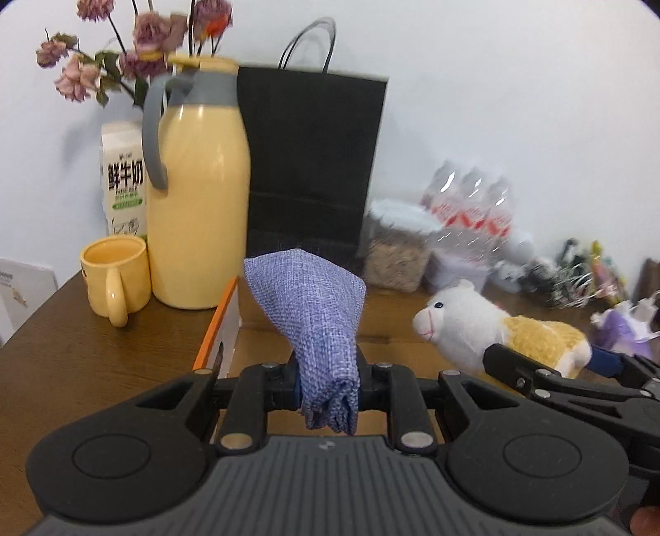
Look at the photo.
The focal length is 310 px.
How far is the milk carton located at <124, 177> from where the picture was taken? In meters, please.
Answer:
0.374 m.
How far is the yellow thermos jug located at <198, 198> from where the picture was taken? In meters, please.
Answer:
0.320 m.
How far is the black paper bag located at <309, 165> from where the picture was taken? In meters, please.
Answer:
0.444 m.
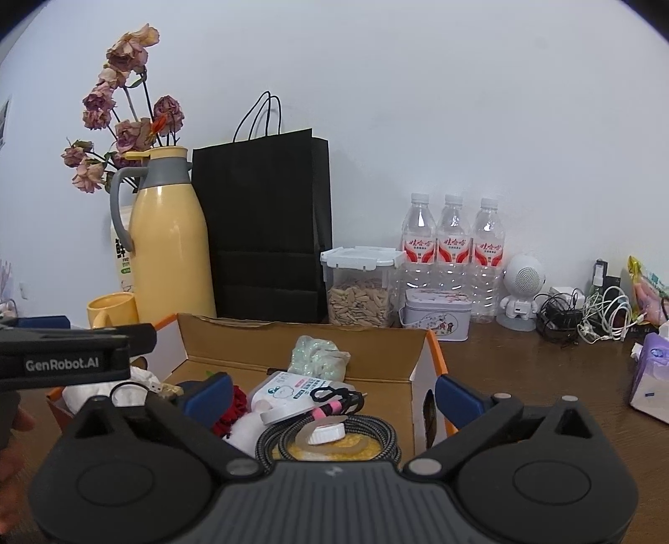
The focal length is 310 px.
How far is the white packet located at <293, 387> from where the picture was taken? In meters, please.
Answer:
0.276 m.
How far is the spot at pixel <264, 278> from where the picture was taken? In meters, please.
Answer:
0.531 m.
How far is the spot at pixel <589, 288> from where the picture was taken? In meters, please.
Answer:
0.507 m.
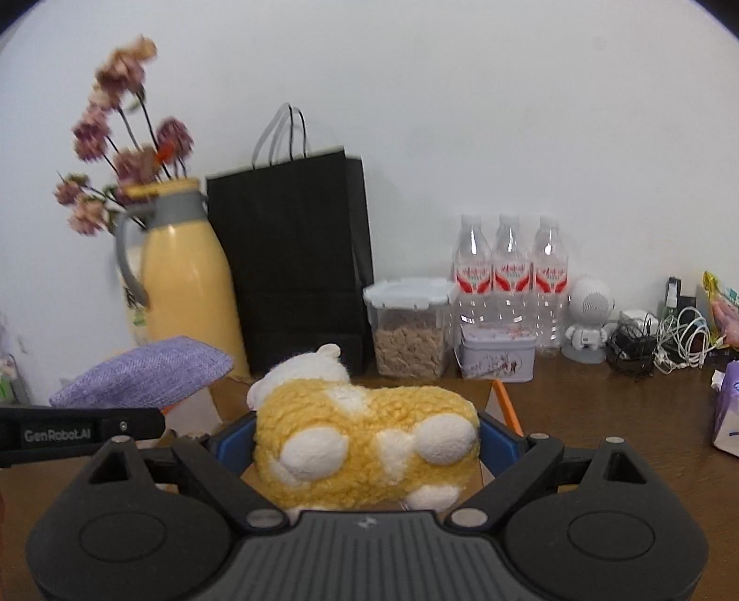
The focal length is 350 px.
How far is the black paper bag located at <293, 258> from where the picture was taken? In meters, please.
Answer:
0.505 m.
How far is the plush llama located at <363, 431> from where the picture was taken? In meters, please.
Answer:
0.110 m.
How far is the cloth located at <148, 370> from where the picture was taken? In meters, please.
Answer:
0.187 m.
